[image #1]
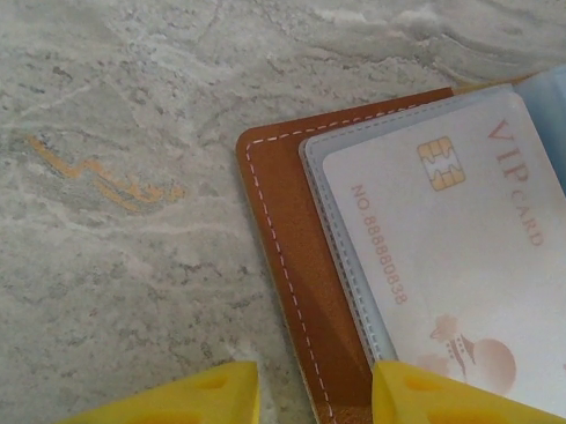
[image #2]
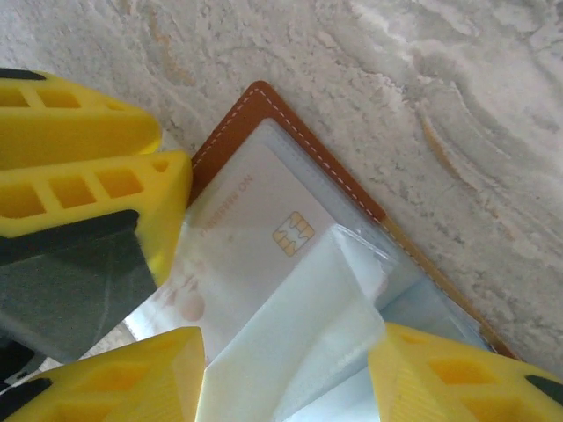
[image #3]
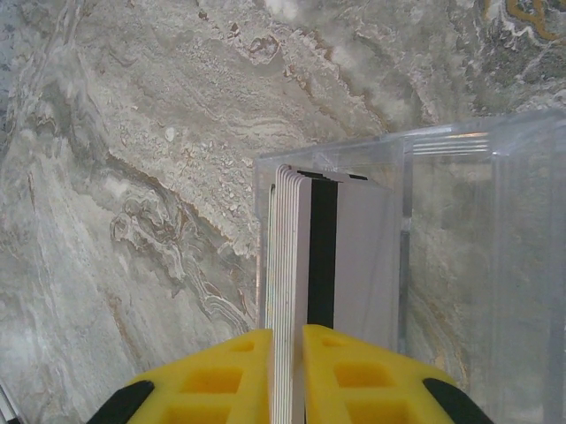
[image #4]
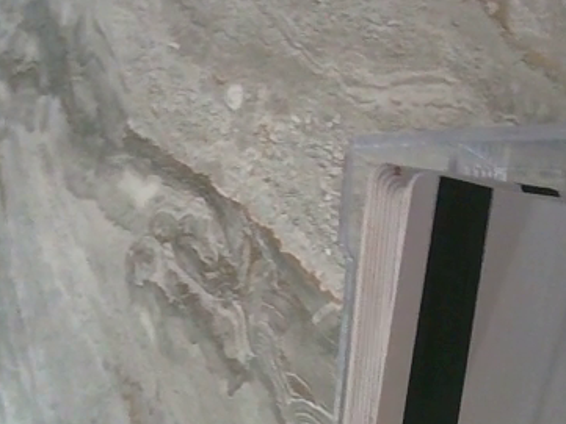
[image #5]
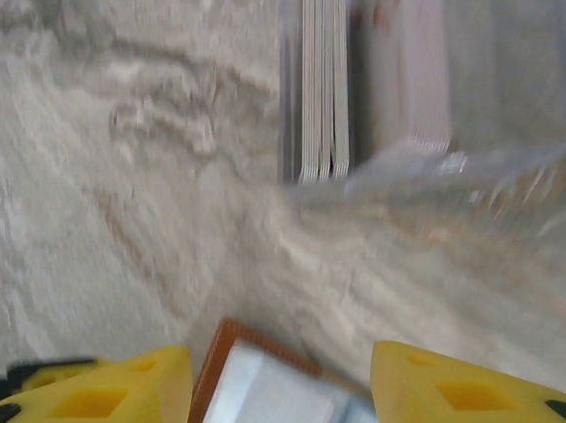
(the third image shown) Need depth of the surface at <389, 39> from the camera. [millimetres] approx. 155 millimetres
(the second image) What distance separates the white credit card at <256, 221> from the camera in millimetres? approx. 104 millimetres
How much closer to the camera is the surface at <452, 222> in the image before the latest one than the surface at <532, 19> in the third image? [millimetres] 28 millimetres
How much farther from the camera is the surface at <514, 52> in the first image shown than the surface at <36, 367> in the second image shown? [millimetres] 25 millimetres
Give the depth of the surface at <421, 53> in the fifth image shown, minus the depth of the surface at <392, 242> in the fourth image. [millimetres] 30 millimetres
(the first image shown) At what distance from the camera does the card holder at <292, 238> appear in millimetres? approx. 98 millimetres
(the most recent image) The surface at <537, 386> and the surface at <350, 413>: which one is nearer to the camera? the surface at <537, 386>
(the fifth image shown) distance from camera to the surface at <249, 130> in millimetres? approx. 229 millimetres
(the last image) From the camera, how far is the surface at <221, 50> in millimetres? approx. 245 millimetres
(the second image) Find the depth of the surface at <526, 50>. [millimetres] approx. 82 millimetres
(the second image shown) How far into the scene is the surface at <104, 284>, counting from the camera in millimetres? approx. 86 millimetres
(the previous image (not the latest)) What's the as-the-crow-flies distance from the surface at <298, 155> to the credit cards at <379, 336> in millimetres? approx. 128 millimetres
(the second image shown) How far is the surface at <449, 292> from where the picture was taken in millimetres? approx. 95 millimetres
